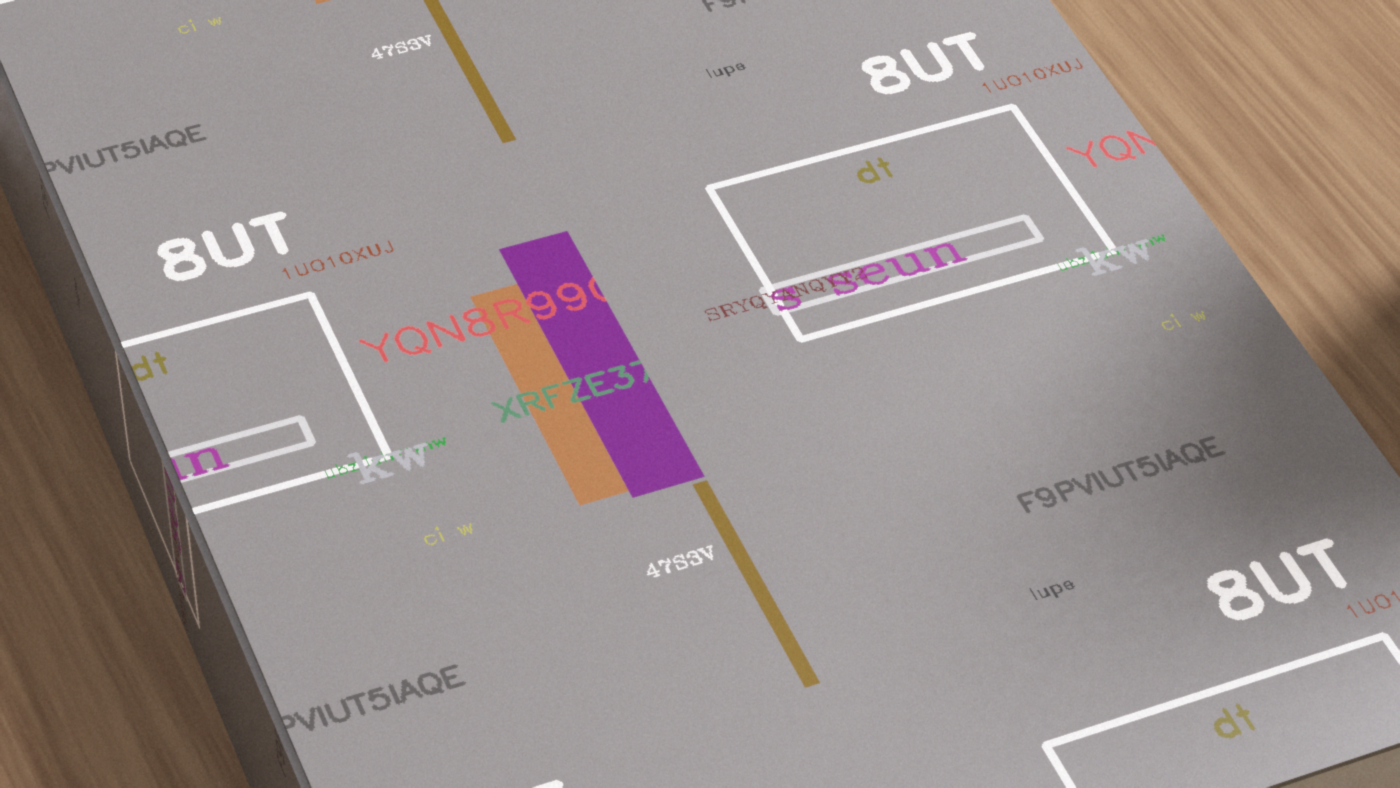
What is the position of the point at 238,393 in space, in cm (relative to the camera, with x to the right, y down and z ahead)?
(-6.1, 0.0, 48.2)

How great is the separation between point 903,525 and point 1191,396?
0.152 ft

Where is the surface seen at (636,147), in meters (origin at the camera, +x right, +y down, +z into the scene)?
(-0.009, -0.035, 0.517)

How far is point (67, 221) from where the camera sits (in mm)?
505

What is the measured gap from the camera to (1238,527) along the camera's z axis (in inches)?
18.50

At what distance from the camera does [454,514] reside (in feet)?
1.535

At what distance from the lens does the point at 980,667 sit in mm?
453

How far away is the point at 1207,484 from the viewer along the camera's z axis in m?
0.475

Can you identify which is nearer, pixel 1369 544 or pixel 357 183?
pixel 1369 544

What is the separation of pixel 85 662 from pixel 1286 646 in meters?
0.161

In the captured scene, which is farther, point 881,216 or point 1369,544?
point 881,216

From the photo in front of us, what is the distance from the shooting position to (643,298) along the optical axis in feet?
1.627

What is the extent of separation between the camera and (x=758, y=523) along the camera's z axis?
468 mm

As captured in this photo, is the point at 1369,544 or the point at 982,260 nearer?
the point at 1369,544

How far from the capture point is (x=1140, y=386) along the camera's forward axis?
0.487m

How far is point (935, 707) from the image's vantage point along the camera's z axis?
17.64 inches

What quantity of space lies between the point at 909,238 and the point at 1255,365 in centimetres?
5.1

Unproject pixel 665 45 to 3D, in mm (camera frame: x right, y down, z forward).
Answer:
(-5, -51, 532)

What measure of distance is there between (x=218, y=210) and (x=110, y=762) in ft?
0.259

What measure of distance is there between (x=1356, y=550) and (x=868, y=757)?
0.239 feet
